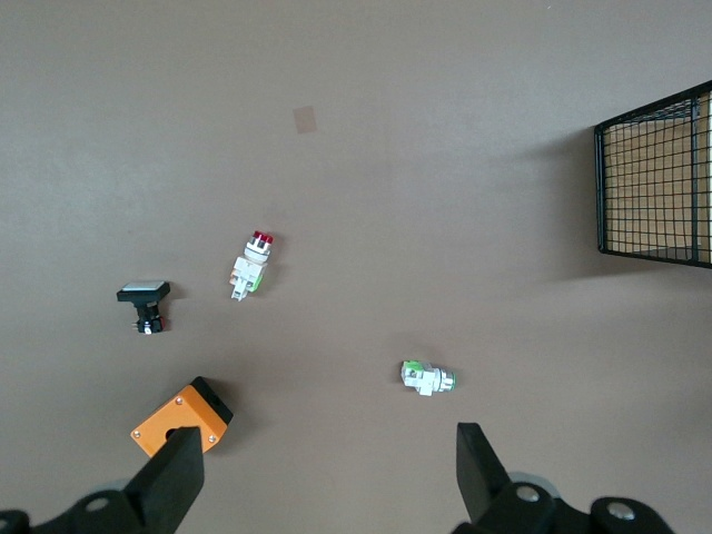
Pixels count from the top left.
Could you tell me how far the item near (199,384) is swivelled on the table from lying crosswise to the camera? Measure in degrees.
50
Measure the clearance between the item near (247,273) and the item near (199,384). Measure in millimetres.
119
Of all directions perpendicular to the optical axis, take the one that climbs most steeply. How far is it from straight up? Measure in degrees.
82
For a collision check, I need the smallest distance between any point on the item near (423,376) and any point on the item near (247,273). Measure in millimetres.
199
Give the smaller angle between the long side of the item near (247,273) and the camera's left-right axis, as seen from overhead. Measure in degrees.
71
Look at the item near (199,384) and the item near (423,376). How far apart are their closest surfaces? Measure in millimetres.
218
